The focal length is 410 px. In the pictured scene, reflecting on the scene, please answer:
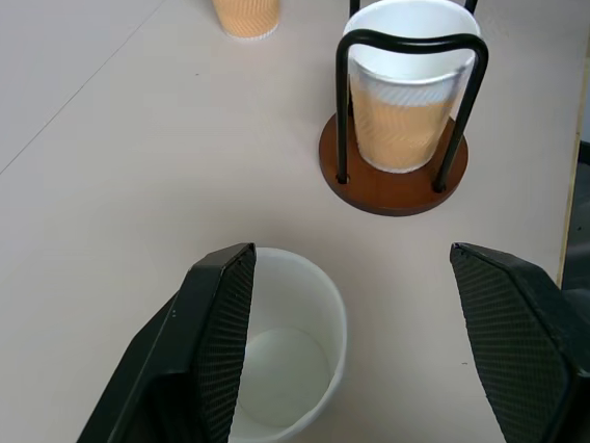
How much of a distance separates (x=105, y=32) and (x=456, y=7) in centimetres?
34.2

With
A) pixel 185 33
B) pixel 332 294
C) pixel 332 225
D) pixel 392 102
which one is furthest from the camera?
pixel 185 33

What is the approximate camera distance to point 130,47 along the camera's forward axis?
1.296ft

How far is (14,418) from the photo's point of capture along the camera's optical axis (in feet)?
0.787

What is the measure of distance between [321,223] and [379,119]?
0.083 metres

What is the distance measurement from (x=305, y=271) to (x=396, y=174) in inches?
5.26

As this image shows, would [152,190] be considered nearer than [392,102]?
No

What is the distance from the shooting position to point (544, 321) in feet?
0.209

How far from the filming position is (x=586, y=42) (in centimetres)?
33.9

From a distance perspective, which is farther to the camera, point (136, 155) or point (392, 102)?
point (136, 155)

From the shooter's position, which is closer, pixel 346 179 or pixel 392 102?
pixel 392 102

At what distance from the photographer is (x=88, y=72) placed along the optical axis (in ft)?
1.261

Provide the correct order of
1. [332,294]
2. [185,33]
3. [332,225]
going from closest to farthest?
[332,294] → [332,225] → [185,33]

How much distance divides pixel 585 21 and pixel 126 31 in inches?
16.81

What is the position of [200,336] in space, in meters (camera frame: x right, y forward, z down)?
(-0.015, 0.066, 0.018)

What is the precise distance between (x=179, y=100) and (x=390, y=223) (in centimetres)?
20.8

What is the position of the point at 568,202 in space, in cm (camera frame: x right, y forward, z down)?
(18.6, 26.9, -1.3)

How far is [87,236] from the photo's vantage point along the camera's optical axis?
29.4 cm

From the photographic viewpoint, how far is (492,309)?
0.266ft

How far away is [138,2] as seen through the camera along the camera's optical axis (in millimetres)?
429

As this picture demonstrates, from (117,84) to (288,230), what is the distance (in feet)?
0.720

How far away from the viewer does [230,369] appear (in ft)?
0.259

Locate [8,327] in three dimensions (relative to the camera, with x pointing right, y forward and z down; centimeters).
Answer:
(-18.5, 26.8, 6.8)
